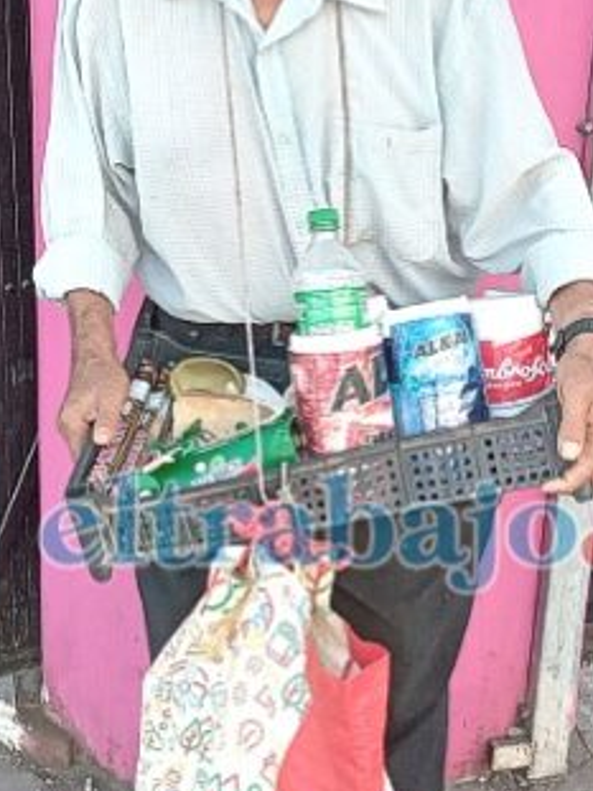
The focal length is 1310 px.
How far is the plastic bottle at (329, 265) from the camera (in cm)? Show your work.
Endpoints: (325, 205), (334, 333)
Physical size ≈ 14.7 cm
Size in the image = √((334 - 325)² + (333 - 205)²) = 128 px
Distance from the camera = focal length · physical size / size in the image = 1310 · 14.7 / 128 = 150.4 cm
